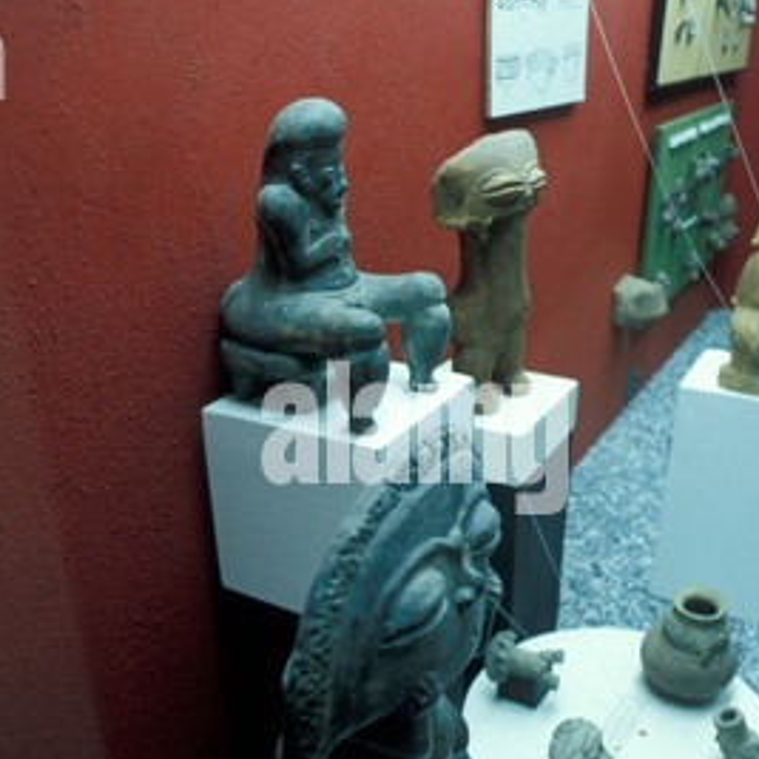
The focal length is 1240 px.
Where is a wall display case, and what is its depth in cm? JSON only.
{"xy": [689, 197], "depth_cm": 373.6}
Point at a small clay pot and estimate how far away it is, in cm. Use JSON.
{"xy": [692, 646], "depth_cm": 187.5}
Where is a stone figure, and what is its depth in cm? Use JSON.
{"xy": [390, 689], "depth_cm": 105.1}
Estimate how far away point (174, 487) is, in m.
1.607
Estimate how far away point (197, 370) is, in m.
1.592
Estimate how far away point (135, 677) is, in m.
1.621
